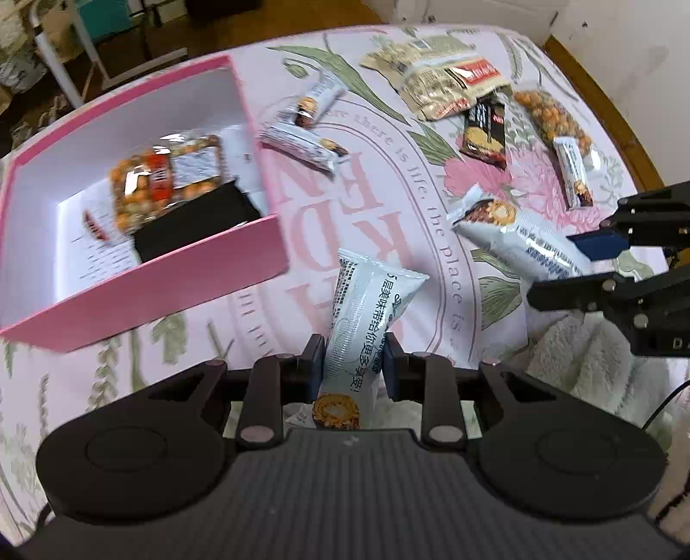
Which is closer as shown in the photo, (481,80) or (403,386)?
(403,386)

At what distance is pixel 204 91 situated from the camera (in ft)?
0.91

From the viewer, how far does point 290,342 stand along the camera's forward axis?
10.96 inches

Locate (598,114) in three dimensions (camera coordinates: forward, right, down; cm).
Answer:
(117.9, 132.7, -81.0)

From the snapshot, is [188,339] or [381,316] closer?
[381,316]

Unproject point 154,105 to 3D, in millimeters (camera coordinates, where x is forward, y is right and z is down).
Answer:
(261, -205, -169)

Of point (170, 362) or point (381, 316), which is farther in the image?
point (170, 362)

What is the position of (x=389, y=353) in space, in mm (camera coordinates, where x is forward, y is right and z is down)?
(125, 16, 35)

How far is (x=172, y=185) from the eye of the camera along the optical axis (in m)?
0.29

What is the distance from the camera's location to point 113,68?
0.87 metres

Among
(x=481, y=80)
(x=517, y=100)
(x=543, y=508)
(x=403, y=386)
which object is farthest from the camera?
(x=517, y=100)

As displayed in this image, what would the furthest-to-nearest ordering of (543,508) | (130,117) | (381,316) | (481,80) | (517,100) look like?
(517,100) → (481,80) → (130,117) → (381,316) → (543,508)

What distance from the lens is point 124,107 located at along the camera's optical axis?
0.787ft

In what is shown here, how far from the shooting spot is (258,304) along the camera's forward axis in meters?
0.29

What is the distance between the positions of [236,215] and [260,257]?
0.07m

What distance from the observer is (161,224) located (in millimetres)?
269

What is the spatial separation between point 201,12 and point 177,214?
56.38 inches

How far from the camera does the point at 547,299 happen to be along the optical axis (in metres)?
0.14

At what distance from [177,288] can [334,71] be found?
348 millimetres

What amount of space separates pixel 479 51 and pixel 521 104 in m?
0.14

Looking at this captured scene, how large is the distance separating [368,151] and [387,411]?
0.27m

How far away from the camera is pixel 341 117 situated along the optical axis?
36.2 cm

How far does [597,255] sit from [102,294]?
1.063 feet
